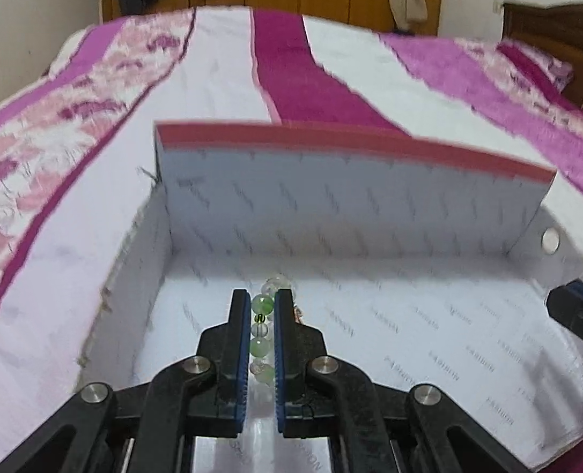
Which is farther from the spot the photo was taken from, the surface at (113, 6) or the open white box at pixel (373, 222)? The surface at (113, 6).
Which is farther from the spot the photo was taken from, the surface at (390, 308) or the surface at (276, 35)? The surface at (276, 35).
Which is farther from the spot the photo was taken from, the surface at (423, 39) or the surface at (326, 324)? The surface at (423, 39).
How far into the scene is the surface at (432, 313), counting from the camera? 18.0cm.
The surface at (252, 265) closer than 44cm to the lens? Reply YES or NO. YES.
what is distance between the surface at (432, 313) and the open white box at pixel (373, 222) 6.8cm.
